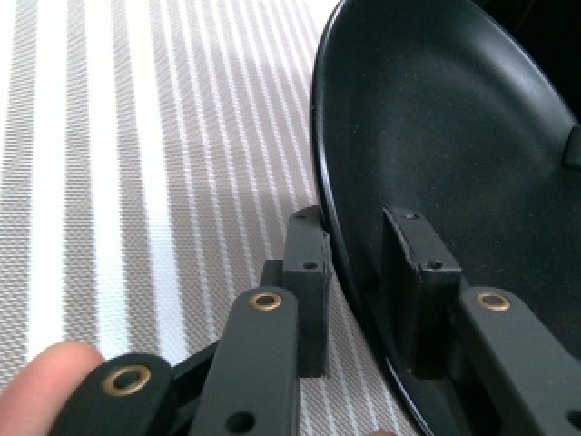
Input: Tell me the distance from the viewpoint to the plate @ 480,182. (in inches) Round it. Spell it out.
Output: seven inches
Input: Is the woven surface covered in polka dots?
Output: No, it has stripes.
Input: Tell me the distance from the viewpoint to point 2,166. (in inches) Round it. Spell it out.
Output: seven inches
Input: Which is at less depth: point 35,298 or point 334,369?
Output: point 35,298
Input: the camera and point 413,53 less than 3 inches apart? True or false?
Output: false
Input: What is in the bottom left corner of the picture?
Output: It is the tip of a person's finger.
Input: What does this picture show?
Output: A dark gripper has its two jaws on either side of the rim of a shiny black dish, next to a striped woven surface, with a fingertip at the edge of the view.
